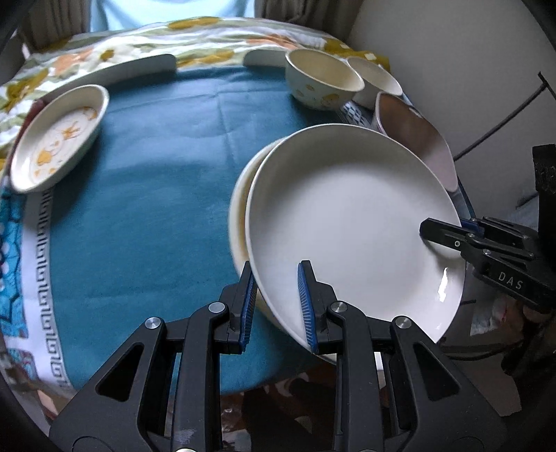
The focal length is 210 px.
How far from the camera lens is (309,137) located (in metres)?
0.143

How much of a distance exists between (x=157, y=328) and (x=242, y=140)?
20.0 centimetres

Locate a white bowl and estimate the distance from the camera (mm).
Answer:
(375, 80), 314 mm

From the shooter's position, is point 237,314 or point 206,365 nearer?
point 206,365

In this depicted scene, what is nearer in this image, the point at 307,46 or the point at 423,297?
the point at 423,297

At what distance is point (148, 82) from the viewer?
0.731 ft

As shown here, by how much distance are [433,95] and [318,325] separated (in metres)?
0.931

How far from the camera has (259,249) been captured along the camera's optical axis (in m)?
0.118

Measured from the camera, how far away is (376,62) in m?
0.641

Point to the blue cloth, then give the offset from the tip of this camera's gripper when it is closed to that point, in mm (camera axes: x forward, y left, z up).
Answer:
(156, 209), offset (36, 107, 38)

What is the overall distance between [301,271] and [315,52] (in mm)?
313

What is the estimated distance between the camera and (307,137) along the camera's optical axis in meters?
0.143

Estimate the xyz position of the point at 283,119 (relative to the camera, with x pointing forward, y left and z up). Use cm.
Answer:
(24.9, -0.6, 11.7)

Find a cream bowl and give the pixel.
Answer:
[323, 80]

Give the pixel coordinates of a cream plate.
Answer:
(240, 216)

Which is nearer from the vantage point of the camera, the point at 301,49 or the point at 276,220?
the point at 276,220

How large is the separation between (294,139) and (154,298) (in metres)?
0.159

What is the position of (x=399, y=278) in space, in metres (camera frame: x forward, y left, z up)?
(0.133, -0.089, -0.048)

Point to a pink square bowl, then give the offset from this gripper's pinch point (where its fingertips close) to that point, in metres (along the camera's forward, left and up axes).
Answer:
(417, 139), offset (0.134, -0.215, 0.148)

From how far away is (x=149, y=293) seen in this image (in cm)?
13.8

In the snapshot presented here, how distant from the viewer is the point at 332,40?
0.820 m

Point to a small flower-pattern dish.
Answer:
[59, 139]

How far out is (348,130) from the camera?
15.0 centimetres
